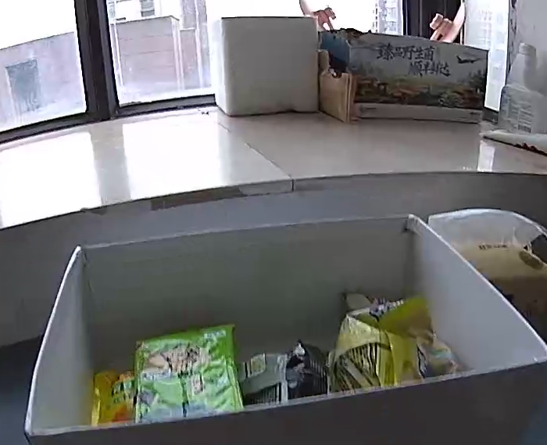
The spot at pixel (123, 57) appears at a camera distance of 91.5 centimetres.
Of the pair the spot at pixel (309, 30) and the spot at pixel (477, 366), the one farther out is the spot at pixel (309, 30).
The estimated depth of the spot at pixel (52, 319) from the camera is 26.6 centimetres.
The range from the camera to the spot at pixel (1, 205) is 46.7 centimetres.
